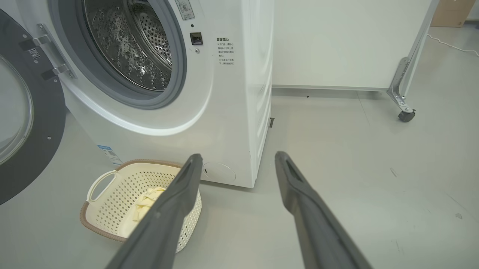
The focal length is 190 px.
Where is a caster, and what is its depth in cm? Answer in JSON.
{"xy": [405, 116], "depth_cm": 77.4}
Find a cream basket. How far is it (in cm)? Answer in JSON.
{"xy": [142, 175], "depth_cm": 58.9}
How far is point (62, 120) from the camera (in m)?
0.47
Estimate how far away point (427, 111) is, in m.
0.83
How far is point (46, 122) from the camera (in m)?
0.43
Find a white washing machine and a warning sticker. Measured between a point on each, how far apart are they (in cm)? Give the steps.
White washing machine: at (202, 111), depth ≈ 42.1 cm
Warning sticker: at (225, 44), depth ≈ 31.1 cm
Offset in the image plane ≈ 11.6 cm
Depth offset = 42.1 - 31.1 = 11.0 cm
Total distance = sqrt(offset in the image plane^2 + depth offset^2) = sqrt(11.6^2 + 11.0^2) = 16.0 cm
